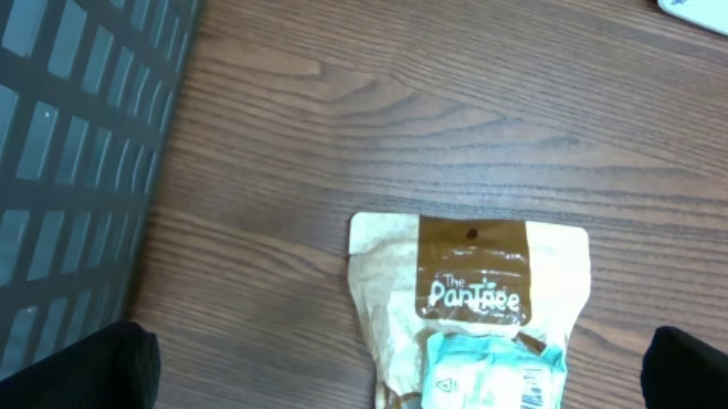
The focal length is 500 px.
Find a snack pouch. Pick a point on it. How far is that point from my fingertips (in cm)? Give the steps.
Where the fingertips would meet: at (385, 352), depth ≈ 9.5 cm
Snack pouch: at (469, 287), depth ≈ 29.6 cm
Forward = object depth − fingertip depth = 29.6 − 9.5 = 20.1 cm
Right of the fingertips ≈ 4.8 cm
Down from the fingertips ≈ 3.2 cm
Distance = √(forward² + right² + down²) = √(20.1² + 4.8² + 3.2²) = 20.9 cm
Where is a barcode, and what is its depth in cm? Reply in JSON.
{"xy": [533, 373], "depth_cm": 27.2}
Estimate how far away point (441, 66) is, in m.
0.35
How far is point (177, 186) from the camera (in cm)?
32.8
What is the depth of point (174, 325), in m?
0.32
